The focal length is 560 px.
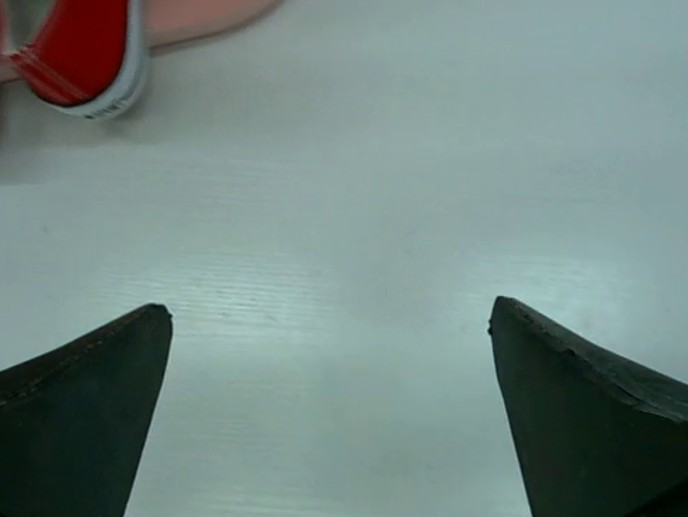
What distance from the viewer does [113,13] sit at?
0.294 meters

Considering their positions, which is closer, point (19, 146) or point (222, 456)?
point (222, 456)

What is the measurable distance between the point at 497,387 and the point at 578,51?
0.215 m

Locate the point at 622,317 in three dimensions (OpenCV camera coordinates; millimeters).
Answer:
(160, 34, 319)

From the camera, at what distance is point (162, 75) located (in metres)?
0.368

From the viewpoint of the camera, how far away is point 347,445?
1.051 feet

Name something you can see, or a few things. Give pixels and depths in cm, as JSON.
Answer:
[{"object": "red sneaker", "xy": [75, 26], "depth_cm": 28.3}]

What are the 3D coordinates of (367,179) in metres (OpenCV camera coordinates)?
(0.014, -0.049, 0.345)

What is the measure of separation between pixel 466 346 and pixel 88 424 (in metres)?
0.250

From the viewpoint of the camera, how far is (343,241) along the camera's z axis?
0.340 meters

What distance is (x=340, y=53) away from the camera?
36.1 centimetres

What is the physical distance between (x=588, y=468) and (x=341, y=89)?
304 millimetres

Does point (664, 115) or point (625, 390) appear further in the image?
point (664, 115)

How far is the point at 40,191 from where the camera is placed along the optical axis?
361 millimetres

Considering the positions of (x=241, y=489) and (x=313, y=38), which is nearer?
(x=241, y=489)

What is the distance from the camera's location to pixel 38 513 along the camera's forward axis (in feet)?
0.291

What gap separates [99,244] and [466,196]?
0.230 metres

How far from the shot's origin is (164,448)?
1.077 ft
